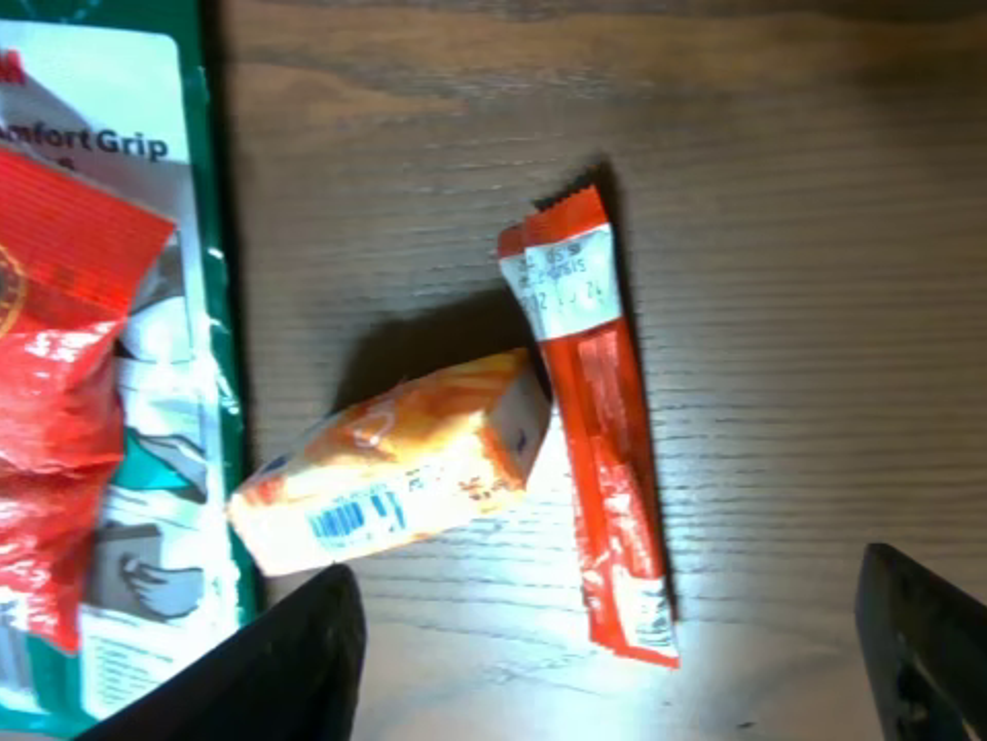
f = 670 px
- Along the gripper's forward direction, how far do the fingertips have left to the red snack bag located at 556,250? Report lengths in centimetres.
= 9.6
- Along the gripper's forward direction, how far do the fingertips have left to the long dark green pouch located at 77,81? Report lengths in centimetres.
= 10.6
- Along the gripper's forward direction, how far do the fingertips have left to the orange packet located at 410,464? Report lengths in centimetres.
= 5.8
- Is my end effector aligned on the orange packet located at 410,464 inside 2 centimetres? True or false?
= False.
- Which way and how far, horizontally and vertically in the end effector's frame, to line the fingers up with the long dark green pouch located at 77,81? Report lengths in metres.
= left: 0.129, then up: 0.068
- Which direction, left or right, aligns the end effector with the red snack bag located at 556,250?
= left
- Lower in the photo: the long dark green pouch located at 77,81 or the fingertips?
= The fingertips.
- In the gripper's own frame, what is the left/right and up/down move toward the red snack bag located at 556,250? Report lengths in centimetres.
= left: 1.0, then up: 2.8
